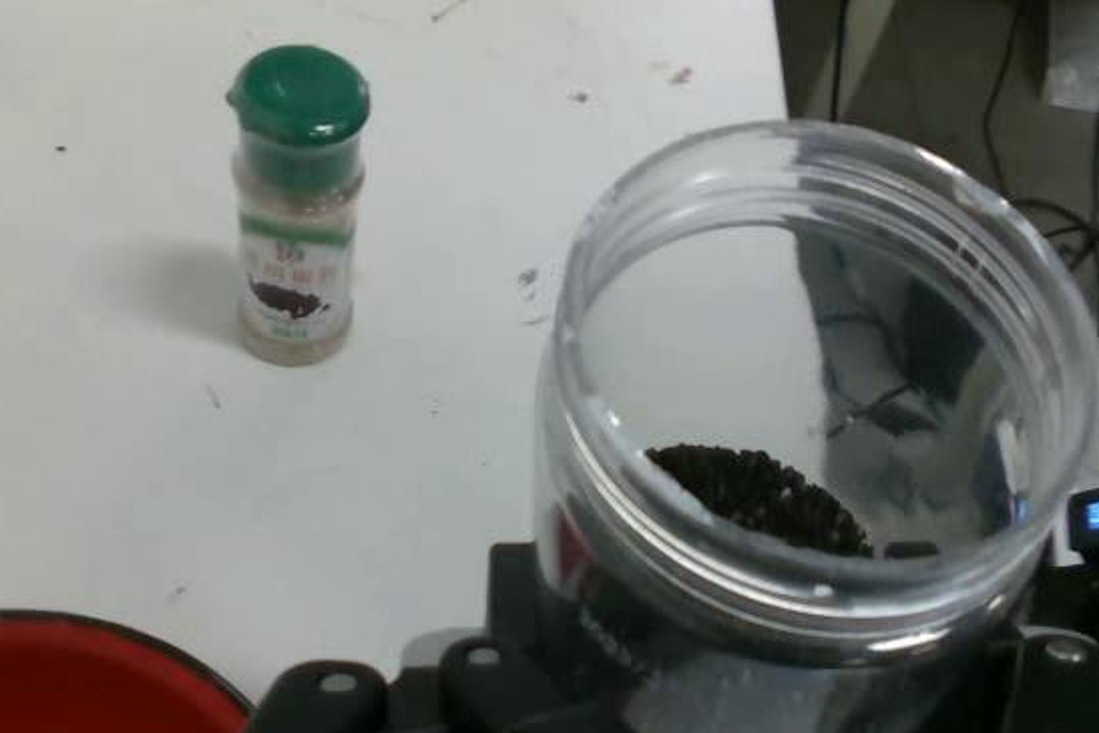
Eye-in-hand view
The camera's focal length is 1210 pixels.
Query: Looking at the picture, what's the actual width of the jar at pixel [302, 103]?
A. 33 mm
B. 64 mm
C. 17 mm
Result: A. 33 mm
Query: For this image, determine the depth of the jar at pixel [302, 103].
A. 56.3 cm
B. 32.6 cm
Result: B. 32.6 cm
